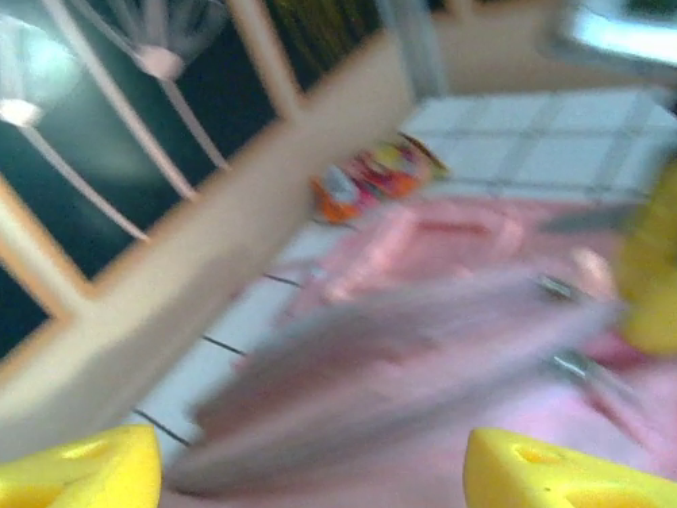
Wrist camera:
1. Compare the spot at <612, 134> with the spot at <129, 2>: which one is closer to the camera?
Looks like the spot at <129, 2>.
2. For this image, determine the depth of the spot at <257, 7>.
It's 61.1 centimeters away.
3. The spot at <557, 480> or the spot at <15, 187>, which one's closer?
I'd say the spot at <557, 480>.
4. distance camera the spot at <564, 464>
I'd say 7.8 centimeters.
